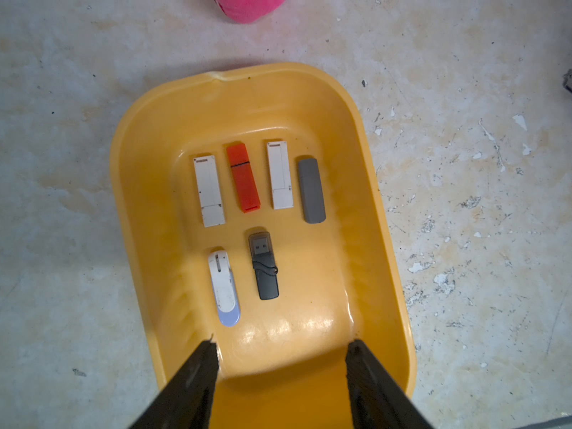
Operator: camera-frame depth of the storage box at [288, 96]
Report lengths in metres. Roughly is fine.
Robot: 0.18 metres
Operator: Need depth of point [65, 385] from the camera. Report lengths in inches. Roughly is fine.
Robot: 8 inches
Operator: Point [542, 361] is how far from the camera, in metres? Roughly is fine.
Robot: 0.24 metres
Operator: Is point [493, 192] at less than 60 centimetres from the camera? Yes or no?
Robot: yes
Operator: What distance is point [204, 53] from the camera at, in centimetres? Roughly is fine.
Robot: 22 centimetres
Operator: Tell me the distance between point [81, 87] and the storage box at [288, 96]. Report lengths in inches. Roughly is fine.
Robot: 7 inches
